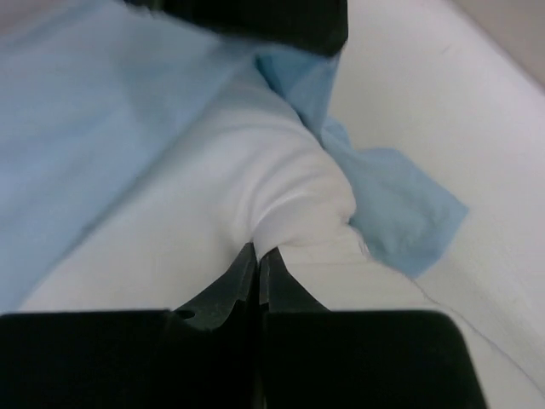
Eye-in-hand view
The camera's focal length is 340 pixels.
distance the surface at (x=528, y=36) and the surface at (x=433, y=244)
A) 12.0 in
B) 6.2 in
A) 12.0 in

distance the surface at (x=413, y=268) and the surface at (x=508, y=104)
A) 18.9 in
B) 10.6 in
B) 10.6 in

distance the surface at (x=519, y=221) and the surface at (x=357, y=95)
A) 14.6 in
B) 34.3 in
C) 9.5 in
D) 22.4 in
C) 9.5 in

Of the surface at (x=528, y=36) and the surface at (x=413, y=268), is the latter farther from the camera?
A) Yes
B) No
B) No

